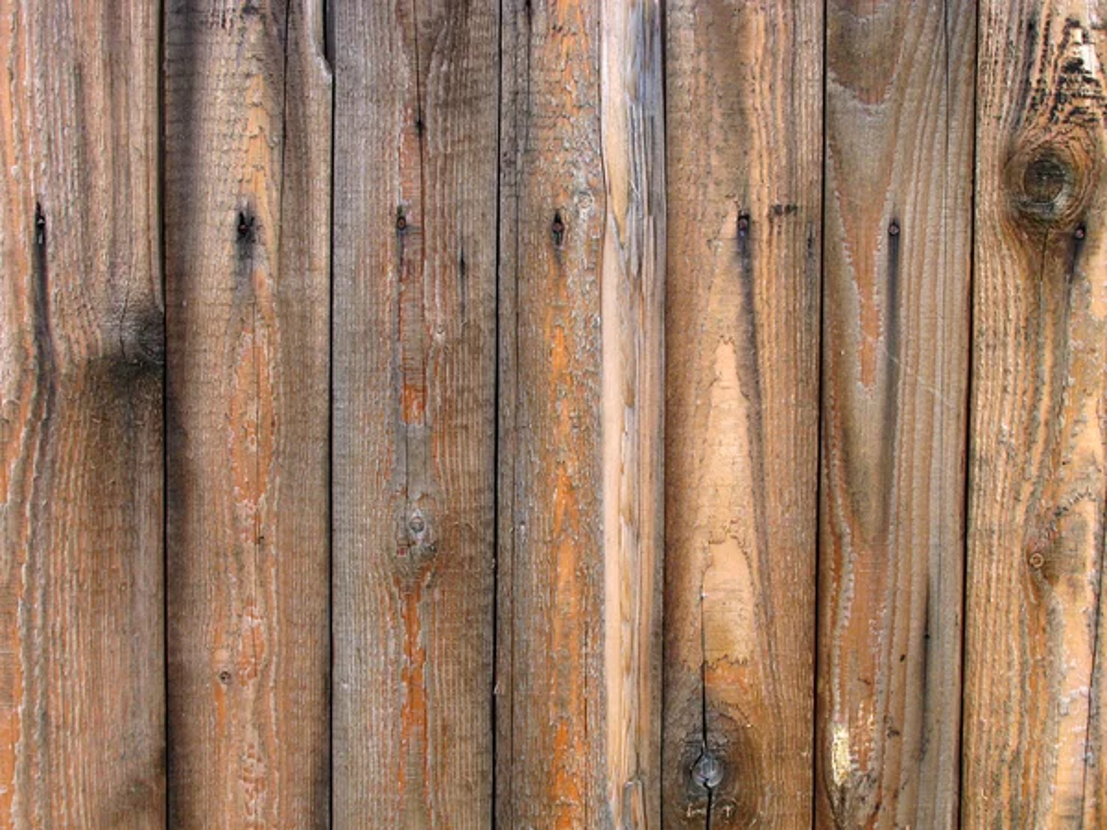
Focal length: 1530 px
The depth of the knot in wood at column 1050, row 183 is 36.5 inches.
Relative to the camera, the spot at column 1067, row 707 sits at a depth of 36.9 inches.
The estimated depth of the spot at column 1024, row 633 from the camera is 36.9 inches.
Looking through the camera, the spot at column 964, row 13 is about 36.6 inches away.
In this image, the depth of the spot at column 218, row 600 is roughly 37.2 inches.
